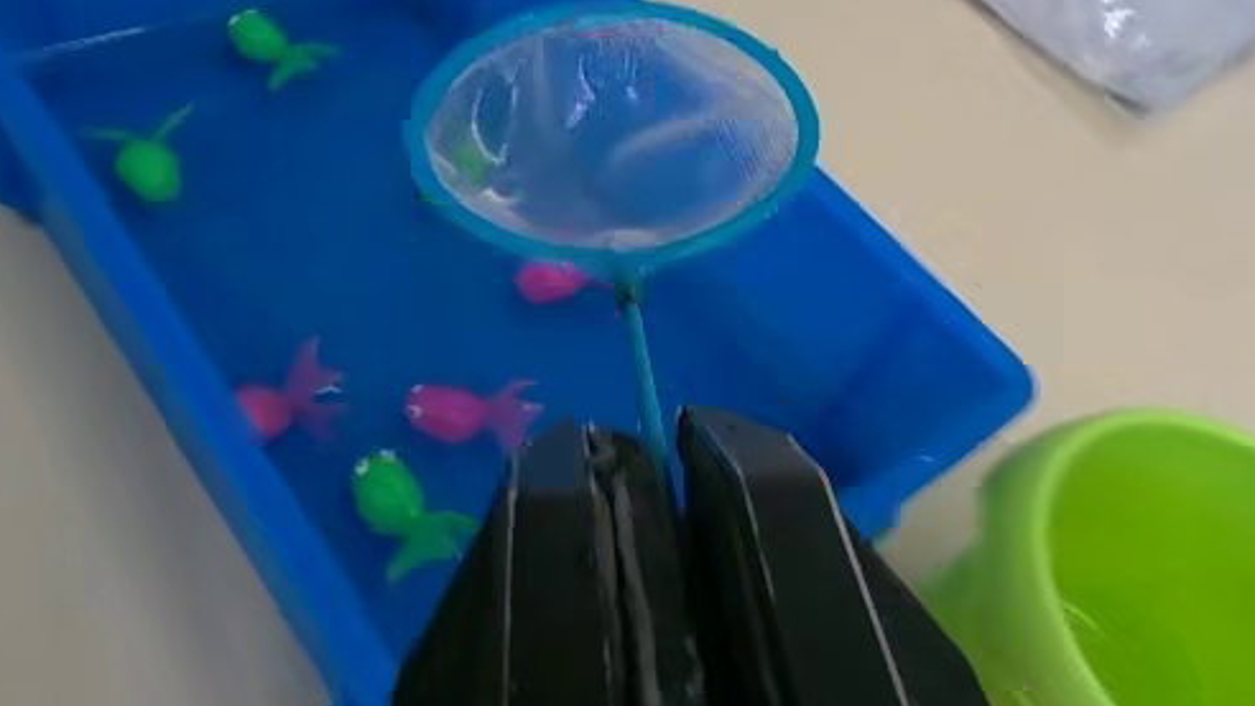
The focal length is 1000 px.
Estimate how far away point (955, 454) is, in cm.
24.0
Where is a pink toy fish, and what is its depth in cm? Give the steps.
Position in the image: (452, 416)
Edges: (412, 420), (539, 414)
Apparent size = sqrt((539 - 412)**2 + (420 - 414)**2) = 127 px
True size ~ 3.6 cm
Distance from the camera = focal length * true size / apparent size = 1000 * 3.6 / 127 = 28.3 cm
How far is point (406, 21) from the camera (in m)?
0.378
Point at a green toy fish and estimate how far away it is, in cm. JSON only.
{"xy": [146, 164], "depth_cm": 30.8}
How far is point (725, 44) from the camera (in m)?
0.190
